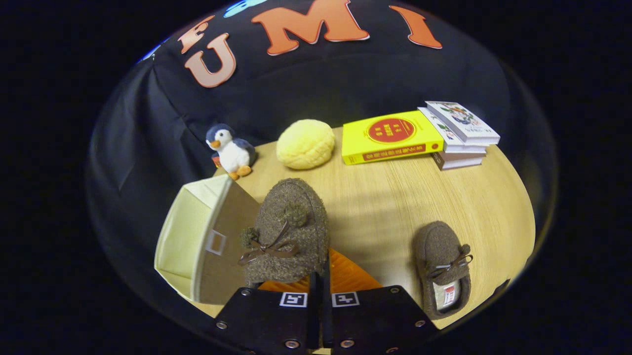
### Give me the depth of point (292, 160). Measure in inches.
Somewhere near 15.8 in.

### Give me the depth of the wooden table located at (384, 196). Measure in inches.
Somewhere near 12.7 in.

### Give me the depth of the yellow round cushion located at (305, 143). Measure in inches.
Somewhere near 14.8 in.

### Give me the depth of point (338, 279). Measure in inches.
Somewhere near 3.5 in.

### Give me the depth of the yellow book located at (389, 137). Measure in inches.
Somewhere near 14.4 in.

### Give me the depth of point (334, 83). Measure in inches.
Somewhere near 18.6 in.

